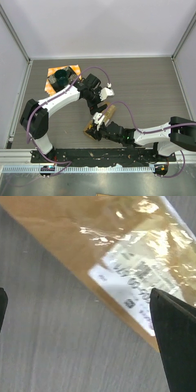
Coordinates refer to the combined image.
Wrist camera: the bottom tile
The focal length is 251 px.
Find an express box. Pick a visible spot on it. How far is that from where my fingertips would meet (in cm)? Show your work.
Where the fingertips would meet: pixel (77, 292), depth ≈ 14.9 cm
Express box: pixel (114, 235), depth ≈ 16.6 cm
Ahead = object depth - fingertip depth = 16.6 - 14.9 = 1.7 cm
Right of the fingertips ≈ 2.5 cm
Down from the fingertips ≈ -3.6 cm
Distance = √(ahead² + right² + down²) = √(1.7² + 2.5² + (-3.6)²) = 4.7 cm
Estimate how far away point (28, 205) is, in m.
0.150
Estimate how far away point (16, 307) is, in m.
0.247
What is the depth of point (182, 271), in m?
0.181
